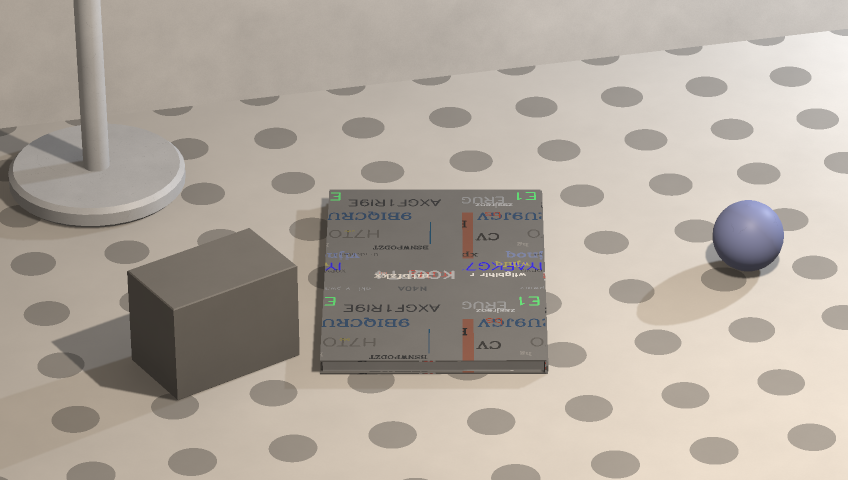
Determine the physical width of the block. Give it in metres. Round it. 0.1
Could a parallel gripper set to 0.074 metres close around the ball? Yes
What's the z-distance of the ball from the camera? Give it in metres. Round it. 2.3
